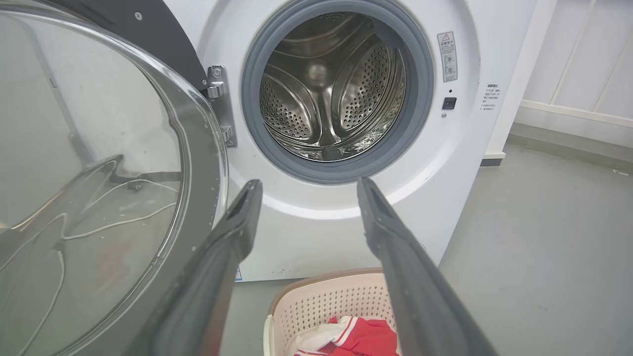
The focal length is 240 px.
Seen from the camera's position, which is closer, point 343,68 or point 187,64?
point 187,64

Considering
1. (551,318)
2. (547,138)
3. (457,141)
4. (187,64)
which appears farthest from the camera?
(547,138)

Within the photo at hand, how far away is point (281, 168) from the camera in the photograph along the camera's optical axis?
19.23 inches

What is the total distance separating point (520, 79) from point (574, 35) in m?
0.733

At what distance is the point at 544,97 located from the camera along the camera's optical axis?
151.0 centimetres

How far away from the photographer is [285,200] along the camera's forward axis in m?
0.523

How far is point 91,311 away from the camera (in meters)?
0.235

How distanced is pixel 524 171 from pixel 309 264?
4.006ft

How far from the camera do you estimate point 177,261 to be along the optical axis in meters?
0.311

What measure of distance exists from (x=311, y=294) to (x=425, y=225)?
1.001 feet

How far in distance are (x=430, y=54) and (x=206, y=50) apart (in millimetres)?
365

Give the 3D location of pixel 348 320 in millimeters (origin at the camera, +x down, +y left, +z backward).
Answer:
(314, -72, -506)

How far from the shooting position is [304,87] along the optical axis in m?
0.773

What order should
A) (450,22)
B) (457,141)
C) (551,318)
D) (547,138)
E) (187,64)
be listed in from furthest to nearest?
(547,138) > (551,318) > (457,141) > (450,22) > (187,64)

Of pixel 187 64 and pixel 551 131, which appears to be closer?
pixel 187 64

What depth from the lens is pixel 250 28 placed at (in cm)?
37.0

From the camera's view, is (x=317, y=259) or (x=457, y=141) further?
(x=317, y=259)

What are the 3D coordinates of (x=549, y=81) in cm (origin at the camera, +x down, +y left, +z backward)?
(-56.3, -147.6, -146.1)

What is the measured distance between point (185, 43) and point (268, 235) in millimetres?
398

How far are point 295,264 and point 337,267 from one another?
0.108 m

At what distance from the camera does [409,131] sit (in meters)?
0.472

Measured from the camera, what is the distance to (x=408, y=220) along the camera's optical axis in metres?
0.556

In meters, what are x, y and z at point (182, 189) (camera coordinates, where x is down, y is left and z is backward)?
(0.023, 0.170, -0.312)
